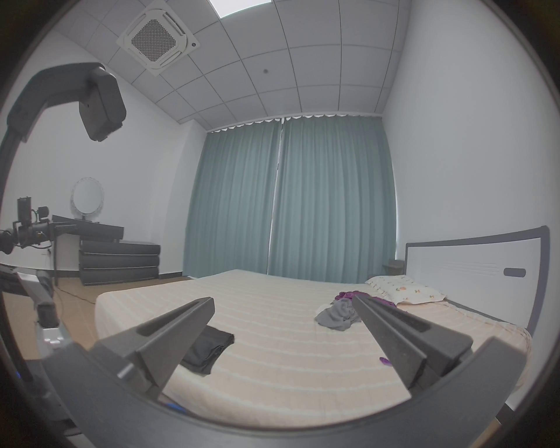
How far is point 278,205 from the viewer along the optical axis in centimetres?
212.0

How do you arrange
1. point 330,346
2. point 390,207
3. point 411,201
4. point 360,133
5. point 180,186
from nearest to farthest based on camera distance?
point 330,346 < point 411,201 < point 390,207 < point 360,133 < point 180,186

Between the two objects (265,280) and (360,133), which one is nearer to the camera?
(265,280)

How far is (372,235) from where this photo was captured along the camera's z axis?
1760mm

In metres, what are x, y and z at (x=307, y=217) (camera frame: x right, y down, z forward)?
(0.379, -0.093, 1.999)

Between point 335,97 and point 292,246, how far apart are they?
7.566ft

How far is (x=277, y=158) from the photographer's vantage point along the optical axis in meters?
2.224

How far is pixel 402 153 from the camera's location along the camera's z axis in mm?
1456

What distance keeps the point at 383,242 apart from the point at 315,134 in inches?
74.03

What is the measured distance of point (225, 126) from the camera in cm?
262.5

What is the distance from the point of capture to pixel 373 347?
414mm

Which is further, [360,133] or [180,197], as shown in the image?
[180,197]

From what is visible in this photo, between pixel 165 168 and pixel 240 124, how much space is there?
64.50 inches

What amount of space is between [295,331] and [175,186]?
2.699 metres

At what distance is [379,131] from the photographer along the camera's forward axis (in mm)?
1866

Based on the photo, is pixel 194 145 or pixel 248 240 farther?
pixel 194 145

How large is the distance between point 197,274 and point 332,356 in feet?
8.360

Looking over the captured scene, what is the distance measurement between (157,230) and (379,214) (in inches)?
132.17

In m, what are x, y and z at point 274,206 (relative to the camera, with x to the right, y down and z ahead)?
(-0.078, -0.257, 2.137)

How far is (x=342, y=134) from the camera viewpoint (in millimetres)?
2018

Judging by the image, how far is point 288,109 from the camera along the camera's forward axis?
2155 millimetres

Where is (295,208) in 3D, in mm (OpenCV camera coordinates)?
(220, -223, 2057)

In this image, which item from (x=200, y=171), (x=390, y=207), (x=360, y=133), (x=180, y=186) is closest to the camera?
(x=390, y=207)
